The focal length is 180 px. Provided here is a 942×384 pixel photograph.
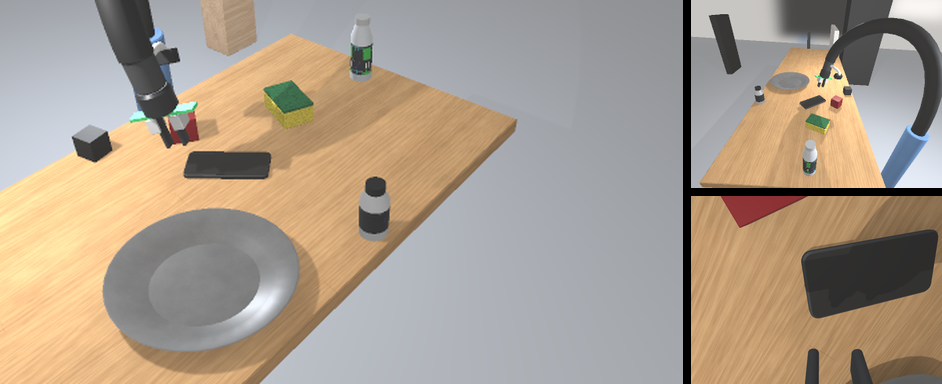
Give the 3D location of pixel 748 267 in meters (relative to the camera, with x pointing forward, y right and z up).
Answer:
(0.149, -0.058, 0.019)

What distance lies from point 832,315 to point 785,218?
0.11 m

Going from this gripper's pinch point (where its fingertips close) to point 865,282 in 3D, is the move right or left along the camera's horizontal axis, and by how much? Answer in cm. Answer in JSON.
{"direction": "right", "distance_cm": 3.6}

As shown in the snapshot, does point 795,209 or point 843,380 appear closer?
point 795,209

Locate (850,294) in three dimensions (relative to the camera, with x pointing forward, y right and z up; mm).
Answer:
(175, 33, -4)

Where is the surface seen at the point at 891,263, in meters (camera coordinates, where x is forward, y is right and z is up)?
(0.174, 0.075, 0.026)

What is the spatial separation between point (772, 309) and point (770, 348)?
47mm

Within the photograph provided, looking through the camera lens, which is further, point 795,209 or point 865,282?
point 865,282

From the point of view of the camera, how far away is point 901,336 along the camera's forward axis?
23.0 centimetres

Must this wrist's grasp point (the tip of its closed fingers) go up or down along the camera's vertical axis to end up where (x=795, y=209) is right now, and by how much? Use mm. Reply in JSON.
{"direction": "up", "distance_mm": 113}

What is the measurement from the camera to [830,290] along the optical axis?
6.61 inches

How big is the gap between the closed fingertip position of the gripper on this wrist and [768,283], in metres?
0.09

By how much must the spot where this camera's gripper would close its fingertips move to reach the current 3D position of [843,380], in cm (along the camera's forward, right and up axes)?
(11.2, 2.3, -7.1)

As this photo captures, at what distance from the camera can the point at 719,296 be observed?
0.15 metres

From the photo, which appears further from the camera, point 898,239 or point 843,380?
point 843,380

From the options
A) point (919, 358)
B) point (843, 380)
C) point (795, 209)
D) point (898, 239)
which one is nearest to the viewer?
point (795, 209)

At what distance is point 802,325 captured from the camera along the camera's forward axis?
0.18 m

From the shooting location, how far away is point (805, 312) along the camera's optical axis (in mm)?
180

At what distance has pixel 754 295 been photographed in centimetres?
16.0

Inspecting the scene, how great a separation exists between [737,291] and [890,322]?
6.93 inches

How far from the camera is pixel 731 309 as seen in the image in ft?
0.52

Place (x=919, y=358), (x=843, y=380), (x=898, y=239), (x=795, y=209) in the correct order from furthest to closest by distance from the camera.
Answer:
(x=919, y=358) > (x=843, y=380) > (x=898, y=239) > (x=795, y=209)

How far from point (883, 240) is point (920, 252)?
0.05 metres

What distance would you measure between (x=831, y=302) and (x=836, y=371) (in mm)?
106

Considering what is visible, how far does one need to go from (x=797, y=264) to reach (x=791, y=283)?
19 mm

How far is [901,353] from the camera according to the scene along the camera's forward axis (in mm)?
243

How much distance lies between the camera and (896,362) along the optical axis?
0.25 meters
